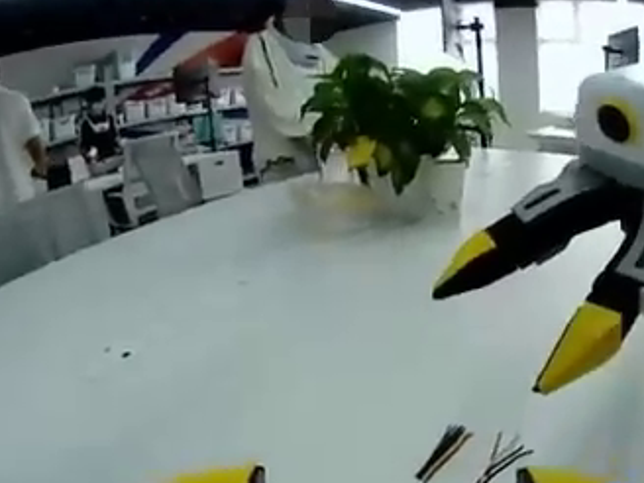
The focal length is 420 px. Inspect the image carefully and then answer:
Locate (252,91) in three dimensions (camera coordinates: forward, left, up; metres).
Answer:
(1.583, 0.297, 0.602)

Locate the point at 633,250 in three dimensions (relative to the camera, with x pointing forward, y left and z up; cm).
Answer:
(16.7, -15.6, -0.1)

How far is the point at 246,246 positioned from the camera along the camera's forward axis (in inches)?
30.02

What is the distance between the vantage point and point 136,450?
0.281 meters

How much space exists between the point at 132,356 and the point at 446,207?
0.584 m

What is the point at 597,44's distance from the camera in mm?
4050

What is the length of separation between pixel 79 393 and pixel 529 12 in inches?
244.95

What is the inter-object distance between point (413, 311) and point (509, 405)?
183 millimetres

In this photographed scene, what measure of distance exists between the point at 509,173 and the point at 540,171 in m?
0.125

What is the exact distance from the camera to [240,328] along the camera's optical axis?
0.459 m

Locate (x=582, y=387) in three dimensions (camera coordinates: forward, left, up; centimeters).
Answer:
(27.7, -21.2, -12.0)

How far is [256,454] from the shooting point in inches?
10.71

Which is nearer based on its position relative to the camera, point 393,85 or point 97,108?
point 393,85

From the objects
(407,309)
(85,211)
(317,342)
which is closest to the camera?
(317,342)

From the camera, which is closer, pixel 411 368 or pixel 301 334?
pixel 411 368

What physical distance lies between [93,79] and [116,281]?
216.15 inches

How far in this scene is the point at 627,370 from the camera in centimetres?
28.2

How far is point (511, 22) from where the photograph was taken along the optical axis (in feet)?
15.891

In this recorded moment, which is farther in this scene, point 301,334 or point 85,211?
point 85,211

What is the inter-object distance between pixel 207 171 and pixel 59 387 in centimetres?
305.7

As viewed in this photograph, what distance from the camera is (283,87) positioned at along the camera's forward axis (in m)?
1.538

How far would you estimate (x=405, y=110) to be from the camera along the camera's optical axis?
0.703 meters

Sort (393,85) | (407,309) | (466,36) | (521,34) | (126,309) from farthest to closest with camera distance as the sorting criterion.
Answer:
(521,34) → (466,36) → (393,85) → (126,309) → (407,309)
